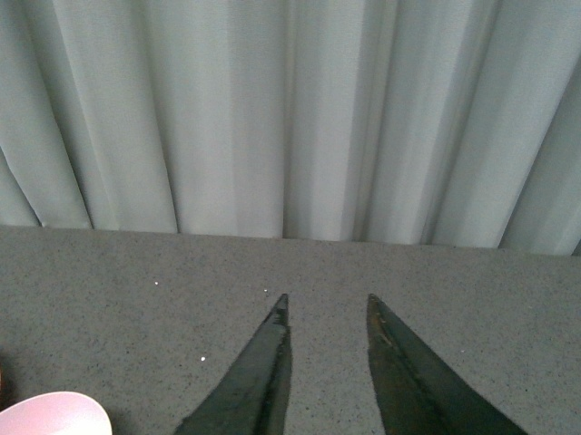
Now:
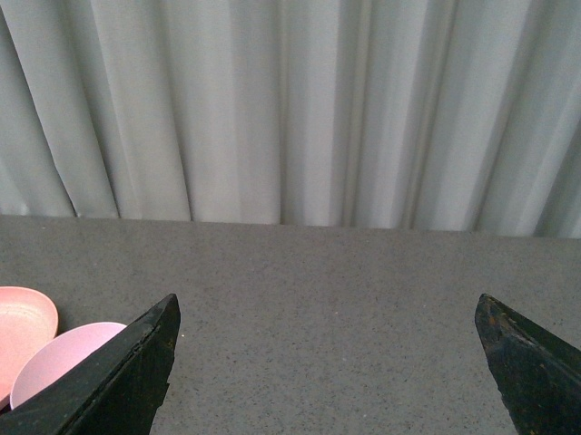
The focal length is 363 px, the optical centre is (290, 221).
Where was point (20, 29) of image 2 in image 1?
out of view
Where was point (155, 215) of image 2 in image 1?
[135, 226]
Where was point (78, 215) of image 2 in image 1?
[42, 224]
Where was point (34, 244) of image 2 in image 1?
out of view
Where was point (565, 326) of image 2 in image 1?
out of view
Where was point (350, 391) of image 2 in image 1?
out of view
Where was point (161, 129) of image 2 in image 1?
[139, 125]
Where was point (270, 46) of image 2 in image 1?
[276, 24]
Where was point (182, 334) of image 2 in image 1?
[165, 396]
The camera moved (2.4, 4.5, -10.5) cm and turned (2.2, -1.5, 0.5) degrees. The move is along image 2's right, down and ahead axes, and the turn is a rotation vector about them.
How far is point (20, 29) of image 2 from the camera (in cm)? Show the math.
Match in image 1: out of view, so can't triangulate
Estimated depth ≈ 51.7 cm
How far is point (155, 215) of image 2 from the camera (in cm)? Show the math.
Match in image 1: (135, 226)
Lens distortion: small
With the camera's turn undone = (135, 226) rotated by (-2.2, 1.5, -0.5) degrees = (146, 241)
Shift in y = 241 - 215 = 26 px
Pixels from centre = 241 - 221 = 20 px
Depth = (focal length · move down - pixels from centre · move ahead) / shift = (363 · 4.5 - 20 · (-10.5)) / 26 = (1633.5 - (-210)) / 26 = 1843.5 / 26 = 70.9 cm
